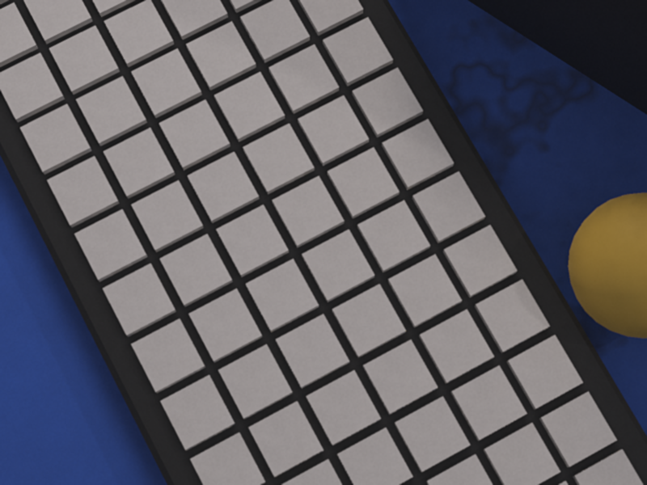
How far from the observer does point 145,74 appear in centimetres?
40.5

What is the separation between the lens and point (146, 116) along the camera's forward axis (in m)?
0.405

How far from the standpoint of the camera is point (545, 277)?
39.3cm

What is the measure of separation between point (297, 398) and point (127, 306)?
0.057 meters

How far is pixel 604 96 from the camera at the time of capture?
0.421 metres

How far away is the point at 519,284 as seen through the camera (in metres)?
0.390

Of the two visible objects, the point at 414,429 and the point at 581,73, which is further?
the point at 581,73

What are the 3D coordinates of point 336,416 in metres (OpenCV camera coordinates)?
(0.004, 0.051, 0.381)

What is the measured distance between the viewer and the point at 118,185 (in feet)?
1.312

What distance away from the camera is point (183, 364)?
15.13 inches

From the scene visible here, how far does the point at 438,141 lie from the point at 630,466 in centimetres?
11.1

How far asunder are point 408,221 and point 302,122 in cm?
4.5

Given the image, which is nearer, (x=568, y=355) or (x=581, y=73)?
(x=568, y=355)

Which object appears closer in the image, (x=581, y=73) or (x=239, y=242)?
(x=239, y=242)

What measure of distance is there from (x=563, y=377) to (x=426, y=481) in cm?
5.0

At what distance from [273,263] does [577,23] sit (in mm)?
117

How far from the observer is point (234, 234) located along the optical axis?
15.48 inches

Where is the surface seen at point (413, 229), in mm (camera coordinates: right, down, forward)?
(27, -4, 394)

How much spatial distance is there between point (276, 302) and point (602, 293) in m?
0.094

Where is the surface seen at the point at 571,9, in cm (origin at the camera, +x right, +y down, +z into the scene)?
(7.4, -6.9, 39.0)

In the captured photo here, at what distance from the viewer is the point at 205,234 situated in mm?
396
